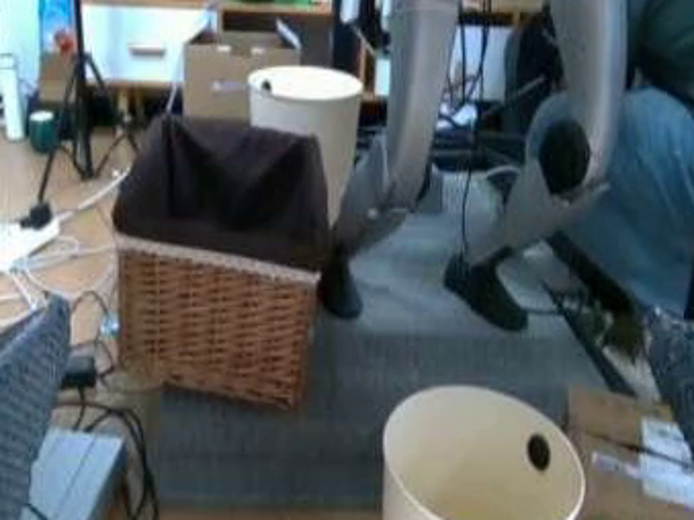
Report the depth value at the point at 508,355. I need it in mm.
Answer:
1267 millimetres
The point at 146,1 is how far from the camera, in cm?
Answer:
221.4 centimetres
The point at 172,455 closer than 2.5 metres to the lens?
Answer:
yes
